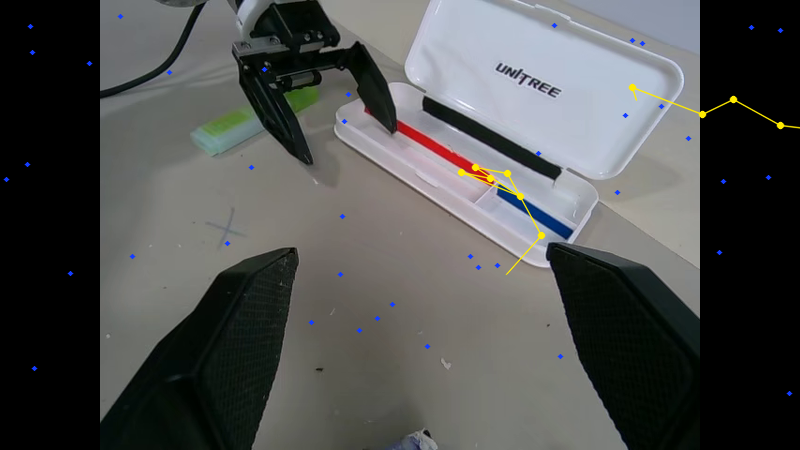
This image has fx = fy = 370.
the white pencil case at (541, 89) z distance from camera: 291 mm
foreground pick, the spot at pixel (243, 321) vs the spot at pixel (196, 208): the spot at pixel (243, 321)
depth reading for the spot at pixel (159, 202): 235 mm
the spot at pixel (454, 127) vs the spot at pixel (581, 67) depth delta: 88 mm
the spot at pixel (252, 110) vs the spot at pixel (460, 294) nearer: the spot at pixel (460, 294)
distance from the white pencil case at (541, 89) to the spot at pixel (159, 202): 288 mm
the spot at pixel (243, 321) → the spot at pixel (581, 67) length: 292 mm
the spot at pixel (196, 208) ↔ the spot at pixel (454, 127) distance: 237 mm
